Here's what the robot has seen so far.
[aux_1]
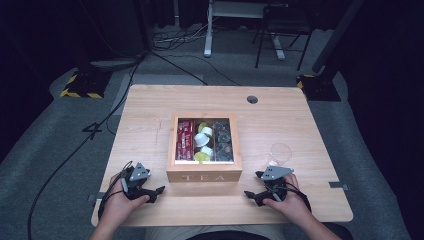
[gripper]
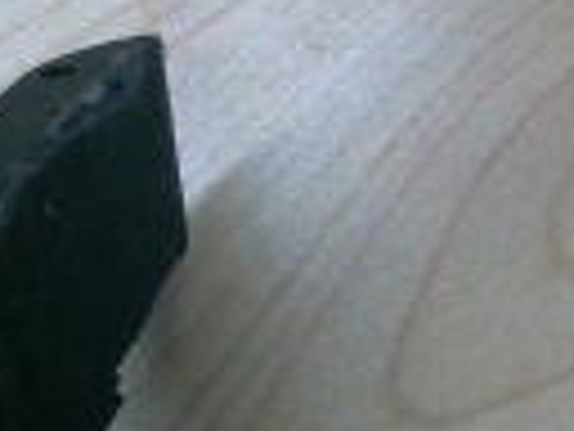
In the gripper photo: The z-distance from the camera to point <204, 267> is 104 millimetres.
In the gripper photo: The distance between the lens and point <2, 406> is 73 millimetres.
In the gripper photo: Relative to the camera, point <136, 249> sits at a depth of 91 millimetres.
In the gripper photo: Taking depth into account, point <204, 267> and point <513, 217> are 32 millimetres apart.
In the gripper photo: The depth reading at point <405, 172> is 103 millimetres.
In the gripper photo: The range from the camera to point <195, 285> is 104 millimetres.
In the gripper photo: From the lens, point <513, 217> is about 100 millimetres away.
